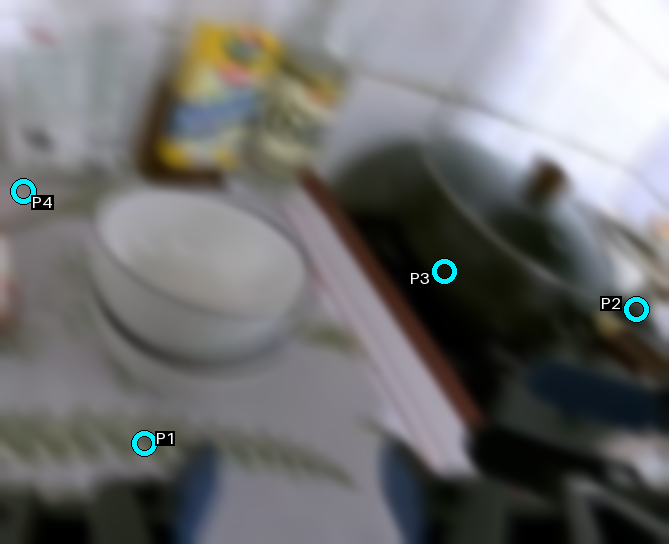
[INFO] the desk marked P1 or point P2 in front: The desk marked P1.
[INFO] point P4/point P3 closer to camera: Point P4.
